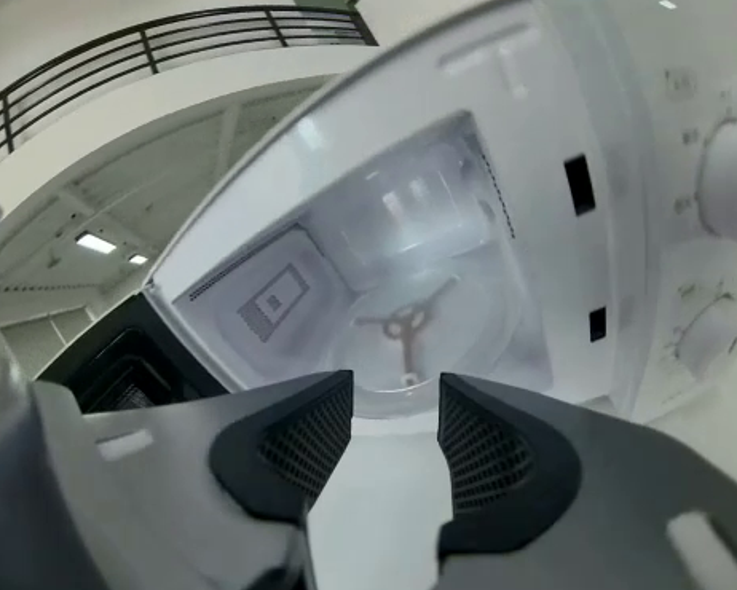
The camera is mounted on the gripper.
**Question:** Between the spot at pixel (544, 377) and the spot at pixel (374, 70), what's closest to the camera?
**Answer:** The spot at pixel (374, 70)

**Question:** Range to the spot at pixel (284, 198)?
**Answer:** 0.106m

**Question:** Which is further into the scene, the spot at pixel (351, 212) or the spot at pixel (425, 48)?
**Answer:** The spot at pixel (351, 212)

**Question:** Depth of the spot at pixel (300, 420) from the viewer?
**Answer:** 0.072m

**Question:** depth of the spot at pixel (538, 75)
**Answer:** 0.050m

